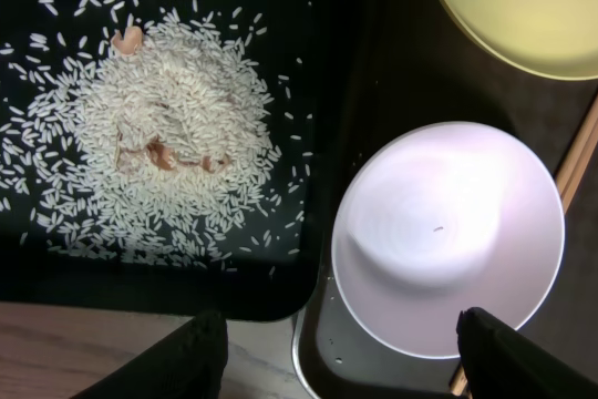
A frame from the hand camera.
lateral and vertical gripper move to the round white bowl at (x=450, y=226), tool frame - Right: 6.8 cm, down: 4.0 cm.
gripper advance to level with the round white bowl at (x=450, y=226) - 12.1 cm.
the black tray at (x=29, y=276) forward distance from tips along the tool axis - 7.5 cm.
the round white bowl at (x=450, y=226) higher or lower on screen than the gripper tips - Higher.
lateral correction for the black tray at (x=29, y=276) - Left.
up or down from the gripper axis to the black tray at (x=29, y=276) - Down.
